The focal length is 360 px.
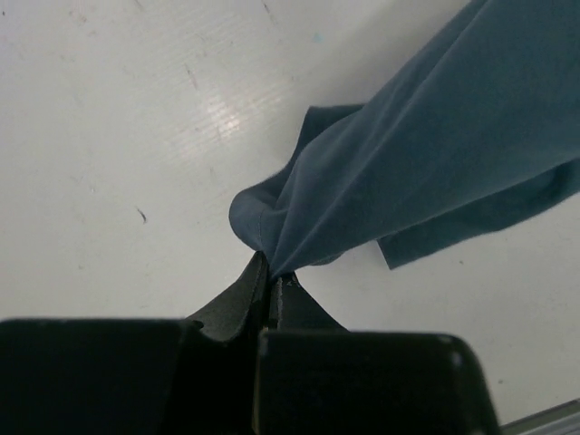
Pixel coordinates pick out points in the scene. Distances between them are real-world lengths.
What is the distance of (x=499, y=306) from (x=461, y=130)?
0.187 m

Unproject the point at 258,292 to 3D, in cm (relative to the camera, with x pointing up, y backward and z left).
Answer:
(-2.0, -10.0, 0.8)

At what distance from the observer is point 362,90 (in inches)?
9.23

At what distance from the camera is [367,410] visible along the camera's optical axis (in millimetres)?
29

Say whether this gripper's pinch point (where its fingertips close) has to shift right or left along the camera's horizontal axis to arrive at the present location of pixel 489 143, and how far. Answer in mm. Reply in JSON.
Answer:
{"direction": "right", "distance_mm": 96}

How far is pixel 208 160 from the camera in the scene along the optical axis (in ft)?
0.824

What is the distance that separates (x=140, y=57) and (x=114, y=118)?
45 millimetres

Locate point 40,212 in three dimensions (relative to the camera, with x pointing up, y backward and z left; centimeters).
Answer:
(0.6, -26.6, 18.8)

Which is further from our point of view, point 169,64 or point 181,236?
point 181,236

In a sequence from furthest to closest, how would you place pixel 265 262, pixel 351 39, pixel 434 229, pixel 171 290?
pixel 171 290 → pixel 434 229 → pixel 351 39 → pixel 265 262

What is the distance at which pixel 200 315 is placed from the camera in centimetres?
8.2

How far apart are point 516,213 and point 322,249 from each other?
187 millimetres

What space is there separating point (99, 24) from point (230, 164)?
0.122 metres

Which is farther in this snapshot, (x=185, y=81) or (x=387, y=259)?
(x=387, y=259)

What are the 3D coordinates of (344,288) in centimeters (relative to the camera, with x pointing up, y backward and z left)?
(-5.4, -27.7, -4.4)

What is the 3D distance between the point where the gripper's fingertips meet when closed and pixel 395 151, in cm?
7.3

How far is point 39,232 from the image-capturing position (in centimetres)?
27.1

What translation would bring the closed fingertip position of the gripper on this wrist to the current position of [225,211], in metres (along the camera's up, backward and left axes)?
(0.024, -0.113, 0.041)

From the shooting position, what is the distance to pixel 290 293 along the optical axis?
99 mm

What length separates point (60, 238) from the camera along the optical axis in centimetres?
27.2

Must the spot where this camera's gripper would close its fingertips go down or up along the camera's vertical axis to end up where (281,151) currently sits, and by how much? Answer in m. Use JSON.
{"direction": "up", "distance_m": 0.065}

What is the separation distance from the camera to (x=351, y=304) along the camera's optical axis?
28.1 centimetres

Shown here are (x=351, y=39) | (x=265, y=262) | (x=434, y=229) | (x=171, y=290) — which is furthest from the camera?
(x=171, y=290)

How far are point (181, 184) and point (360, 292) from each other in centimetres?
15.8

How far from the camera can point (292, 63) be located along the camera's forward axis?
9.11 inches

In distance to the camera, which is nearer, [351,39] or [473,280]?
[351,39]
